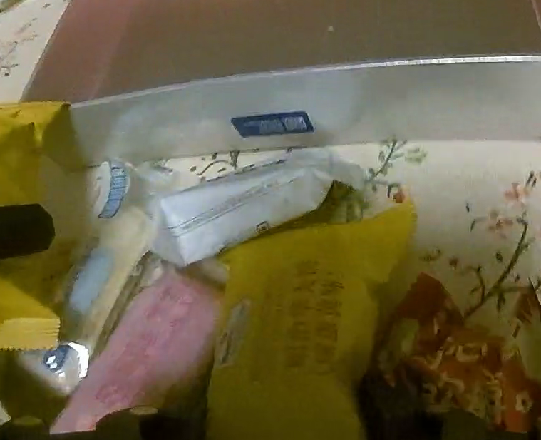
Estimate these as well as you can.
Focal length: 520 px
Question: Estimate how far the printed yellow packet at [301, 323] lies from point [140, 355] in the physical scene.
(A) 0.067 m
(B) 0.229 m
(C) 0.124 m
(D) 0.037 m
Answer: (A) 0.067 m

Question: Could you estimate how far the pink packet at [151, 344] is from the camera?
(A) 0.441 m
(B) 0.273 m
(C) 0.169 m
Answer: (C) 0.169 m

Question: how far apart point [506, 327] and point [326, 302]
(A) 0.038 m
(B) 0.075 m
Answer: (B) 0.075 m

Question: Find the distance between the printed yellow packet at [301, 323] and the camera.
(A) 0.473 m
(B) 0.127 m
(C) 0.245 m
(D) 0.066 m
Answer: (B) 0.127 m

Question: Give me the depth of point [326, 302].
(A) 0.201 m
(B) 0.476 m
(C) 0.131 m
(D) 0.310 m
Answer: (C) 0.131 m

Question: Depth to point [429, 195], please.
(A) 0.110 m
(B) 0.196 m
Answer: (B) 0.196 m

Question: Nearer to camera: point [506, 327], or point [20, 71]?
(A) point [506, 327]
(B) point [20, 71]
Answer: (A) point [506, 327]

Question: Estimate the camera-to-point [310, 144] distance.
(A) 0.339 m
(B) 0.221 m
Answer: (B) 0.221 m

